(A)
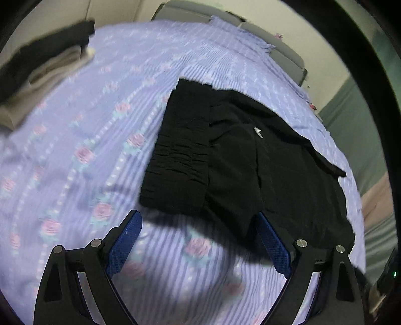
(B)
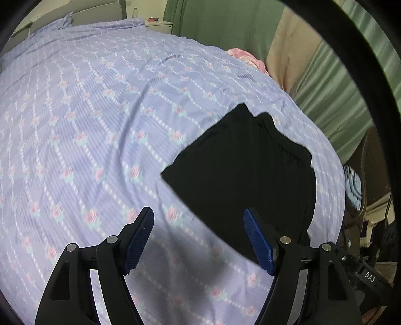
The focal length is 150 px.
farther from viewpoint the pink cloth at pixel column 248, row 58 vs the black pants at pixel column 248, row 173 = the pink cloth
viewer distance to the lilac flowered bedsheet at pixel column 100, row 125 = 24 cm
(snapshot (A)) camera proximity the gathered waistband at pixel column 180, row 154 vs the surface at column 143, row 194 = the surface at column 143, row 194
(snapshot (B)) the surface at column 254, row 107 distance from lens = 38 cm
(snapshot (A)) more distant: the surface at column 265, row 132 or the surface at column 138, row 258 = the surface at column 265, row 132
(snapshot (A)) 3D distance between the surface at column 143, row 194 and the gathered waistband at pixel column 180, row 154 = 5 cm
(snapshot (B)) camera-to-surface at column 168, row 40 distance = 50 cm
